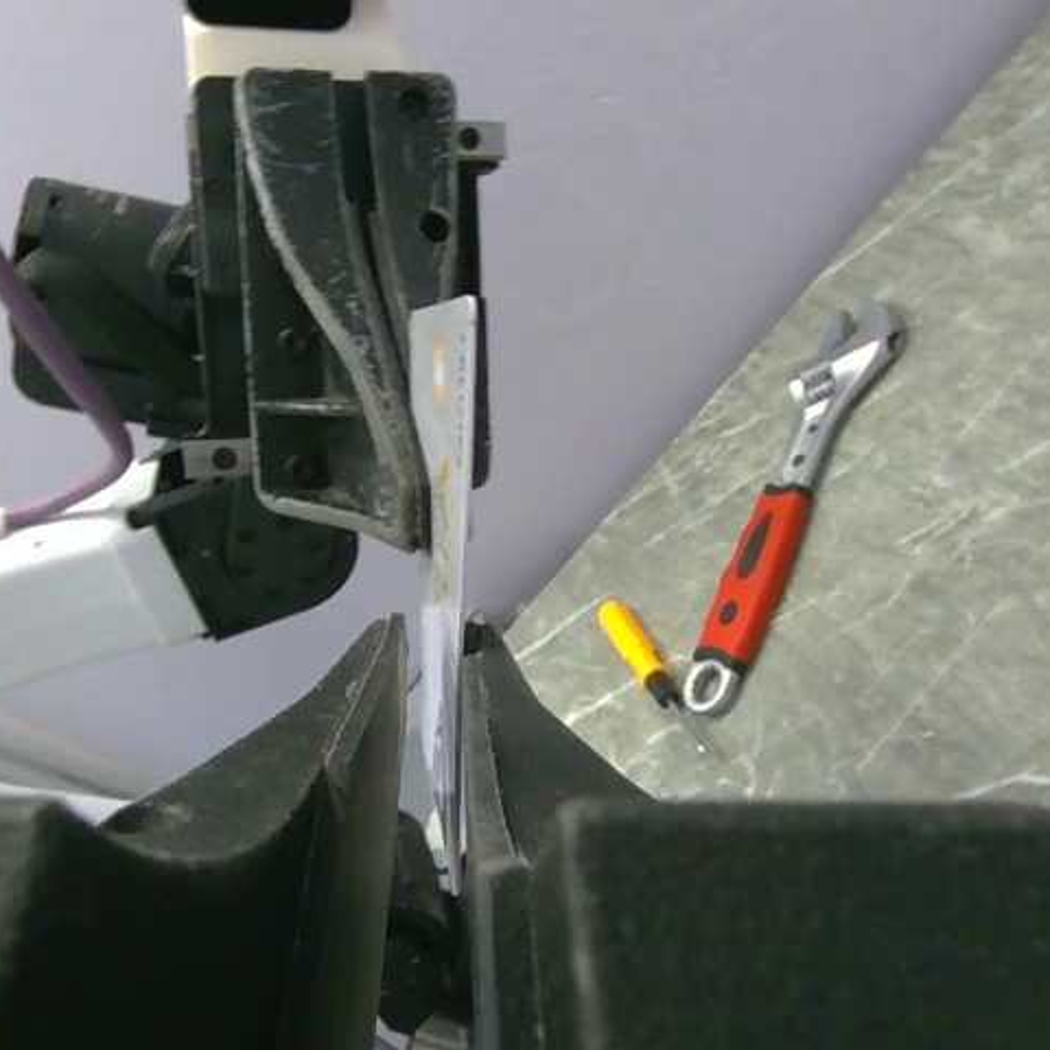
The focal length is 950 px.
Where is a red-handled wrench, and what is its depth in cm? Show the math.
Location: (858, 344)
Endpoints: (688, 705), (874, 300)
Apparent size = √((874 − 688)² + (705 − 300)²) = 446 px
Actual size ≈ 25.3 cm
Distance = focal length × actual size / apparent size = 950 × 25.3 / 446 = 53.9 cm
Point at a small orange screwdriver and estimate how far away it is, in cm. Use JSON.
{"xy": [622, 624], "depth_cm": 57.9}
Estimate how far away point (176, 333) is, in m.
0.297
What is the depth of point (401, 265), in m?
0.201
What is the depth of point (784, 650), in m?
0.486
